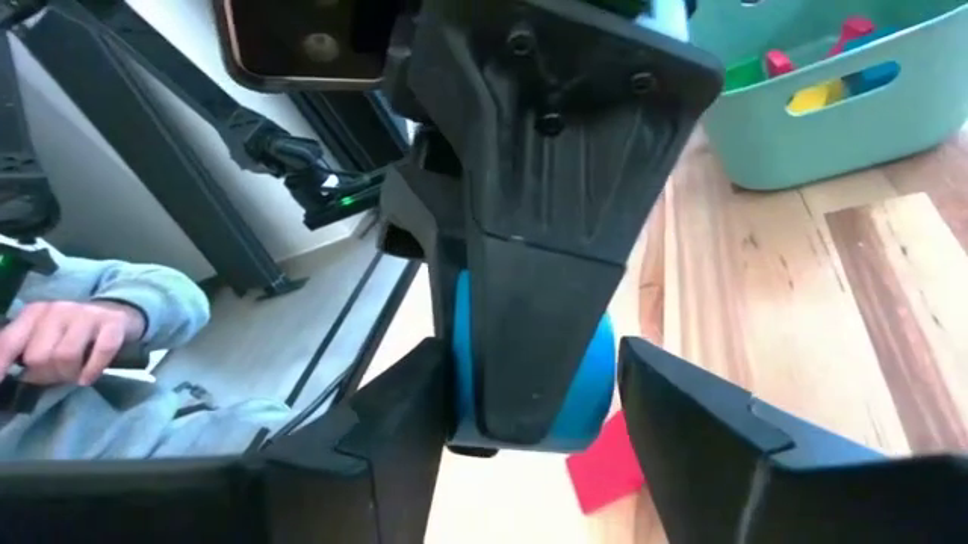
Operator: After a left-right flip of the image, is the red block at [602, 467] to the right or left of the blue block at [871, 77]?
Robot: right
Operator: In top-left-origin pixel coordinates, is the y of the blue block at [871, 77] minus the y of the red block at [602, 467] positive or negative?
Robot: negative
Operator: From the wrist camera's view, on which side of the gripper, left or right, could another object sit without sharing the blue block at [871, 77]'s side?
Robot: left
